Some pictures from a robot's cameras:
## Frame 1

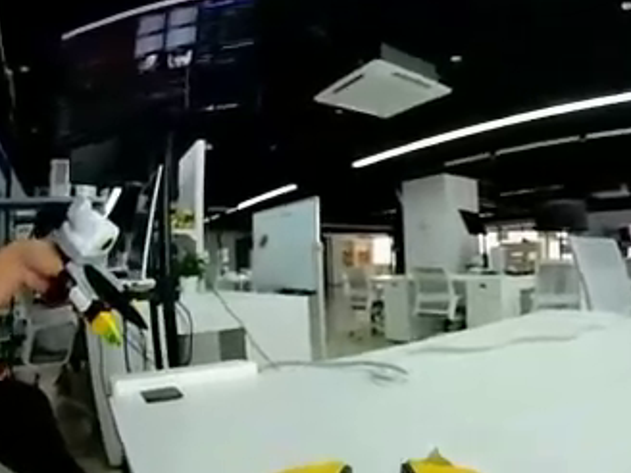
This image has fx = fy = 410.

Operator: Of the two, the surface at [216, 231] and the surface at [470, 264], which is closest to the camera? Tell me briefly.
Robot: The closer one is the surface at [470, 264].
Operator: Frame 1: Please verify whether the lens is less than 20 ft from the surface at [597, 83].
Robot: yep
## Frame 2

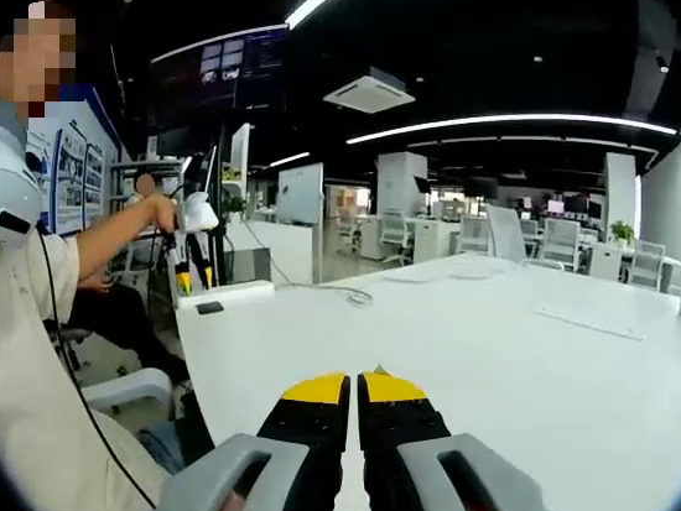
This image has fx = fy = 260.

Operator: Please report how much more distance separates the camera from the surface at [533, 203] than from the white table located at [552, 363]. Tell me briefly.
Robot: Close to 13.4 ft.
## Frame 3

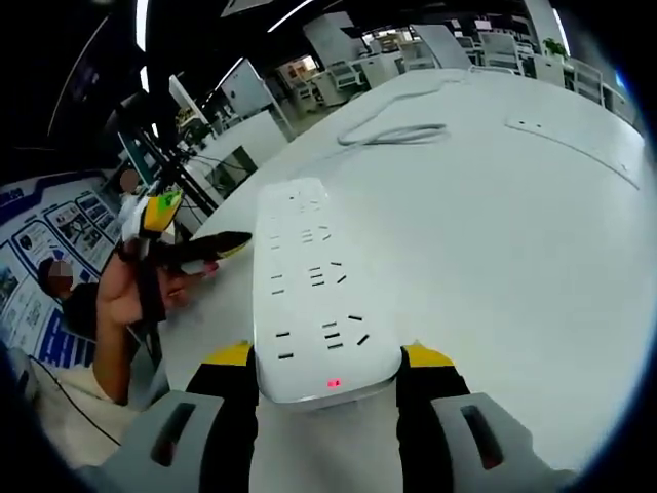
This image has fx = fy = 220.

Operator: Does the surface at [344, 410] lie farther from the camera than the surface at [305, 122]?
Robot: nope
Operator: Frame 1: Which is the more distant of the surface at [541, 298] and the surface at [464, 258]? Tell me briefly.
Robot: I think the surface at [464, 258].
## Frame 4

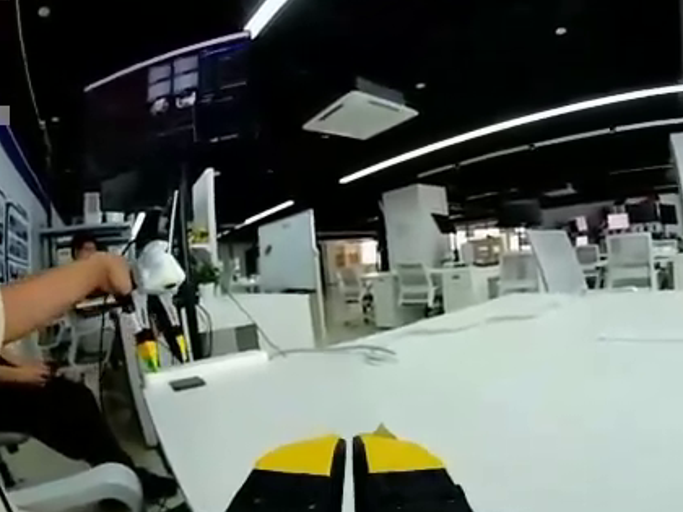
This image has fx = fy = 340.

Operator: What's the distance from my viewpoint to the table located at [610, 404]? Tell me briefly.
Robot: Depth: 0.7 ft.
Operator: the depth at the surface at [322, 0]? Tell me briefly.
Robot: That's 6.4 ft.
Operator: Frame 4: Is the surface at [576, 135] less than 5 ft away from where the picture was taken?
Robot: nope
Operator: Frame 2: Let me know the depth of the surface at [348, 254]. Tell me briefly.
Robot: The surface at [348, 254] sits about 16.2 ft away.
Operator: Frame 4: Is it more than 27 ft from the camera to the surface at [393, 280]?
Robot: nope
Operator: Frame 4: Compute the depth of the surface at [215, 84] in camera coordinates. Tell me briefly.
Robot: Estimated at 2.7 ft.
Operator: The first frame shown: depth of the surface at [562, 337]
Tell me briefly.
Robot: Depth: 2.2 ft.
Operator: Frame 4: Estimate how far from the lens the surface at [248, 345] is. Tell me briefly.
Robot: The camera is 6.6 ft from the surface at [248, 345].
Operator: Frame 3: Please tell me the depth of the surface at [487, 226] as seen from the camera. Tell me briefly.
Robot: Close to 0.5 ft.
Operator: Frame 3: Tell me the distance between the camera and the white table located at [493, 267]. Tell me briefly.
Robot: About 0.4 ft.
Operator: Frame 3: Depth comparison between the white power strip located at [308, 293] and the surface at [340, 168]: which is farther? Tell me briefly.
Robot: The surface at [340, 168].
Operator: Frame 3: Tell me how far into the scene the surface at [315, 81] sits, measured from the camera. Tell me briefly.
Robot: 10.3 ft.
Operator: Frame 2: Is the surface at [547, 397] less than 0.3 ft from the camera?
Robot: nope
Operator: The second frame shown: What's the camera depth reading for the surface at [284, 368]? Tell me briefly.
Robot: Close to 1.0 ft.
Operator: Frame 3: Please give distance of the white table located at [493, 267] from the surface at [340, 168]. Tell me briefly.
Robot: It's about 0.8 ft.
